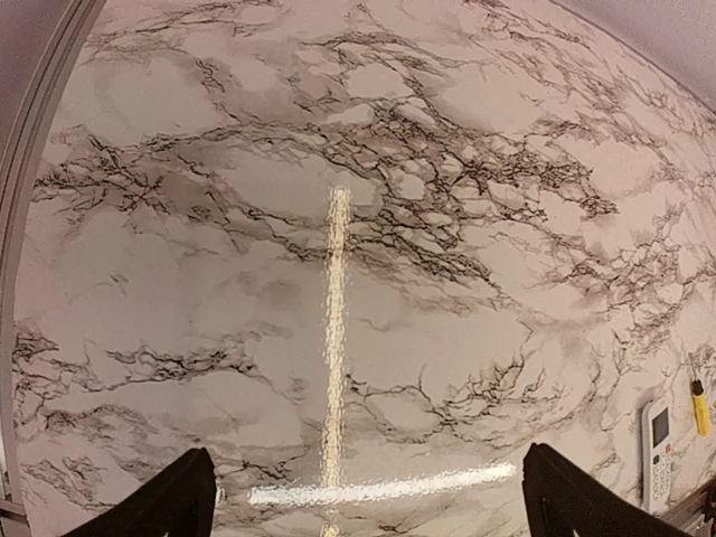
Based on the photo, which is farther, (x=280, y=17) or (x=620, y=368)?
(x=620, y=368)

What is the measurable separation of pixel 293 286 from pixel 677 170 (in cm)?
56.5

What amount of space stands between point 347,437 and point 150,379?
0.450ft

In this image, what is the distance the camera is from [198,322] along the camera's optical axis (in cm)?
22.7

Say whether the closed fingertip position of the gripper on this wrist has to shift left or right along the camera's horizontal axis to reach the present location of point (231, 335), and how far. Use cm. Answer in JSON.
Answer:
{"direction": "left", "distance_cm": 8.7}

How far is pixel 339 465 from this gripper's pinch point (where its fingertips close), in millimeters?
164

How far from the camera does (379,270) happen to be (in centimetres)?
26.5

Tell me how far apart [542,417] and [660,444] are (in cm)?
18.8

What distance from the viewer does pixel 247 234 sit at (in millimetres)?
244

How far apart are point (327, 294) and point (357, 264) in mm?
30

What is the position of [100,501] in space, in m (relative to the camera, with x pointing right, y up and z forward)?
(-0.185, -0.157, 0.186)

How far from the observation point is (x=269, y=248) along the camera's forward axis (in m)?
0.25

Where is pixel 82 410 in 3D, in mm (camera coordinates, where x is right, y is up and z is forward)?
(-191, -90, 195)

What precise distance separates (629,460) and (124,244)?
0.51 metres

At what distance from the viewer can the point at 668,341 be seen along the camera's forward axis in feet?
1.16

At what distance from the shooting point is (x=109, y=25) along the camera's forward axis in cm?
23.3

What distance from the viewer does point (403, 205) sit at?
27.8 cm

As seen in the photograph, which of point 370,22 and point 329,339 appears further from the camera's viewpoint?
point 370,22

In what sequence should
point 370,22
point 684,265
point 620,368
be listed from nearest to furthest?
point 370,22 < point 620,368 < point 684,265

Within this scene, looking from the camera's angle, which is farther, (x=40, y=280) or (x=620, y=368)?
(x=620, y=368)

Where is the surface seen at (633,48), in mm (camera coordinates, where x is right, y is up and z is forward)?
(457, 387, 450)

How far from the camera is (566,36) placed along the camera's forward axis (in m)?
0.39

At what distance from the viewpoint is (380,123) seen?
284 mm

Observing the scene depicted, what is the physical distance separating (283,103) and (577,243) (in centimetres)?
29.1

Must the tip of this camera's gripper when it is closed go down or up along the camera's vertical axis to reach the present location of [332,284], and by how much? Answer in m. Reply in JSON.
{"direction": "up", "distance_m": 0.048}

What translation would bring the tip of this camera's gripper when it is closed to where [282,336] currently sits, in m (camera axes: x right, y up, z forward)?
(-0.055, 0.014, 0.148)

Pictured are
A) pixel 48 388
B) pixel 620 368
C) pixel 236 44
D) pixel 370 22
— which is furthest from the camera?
pixel 620 368
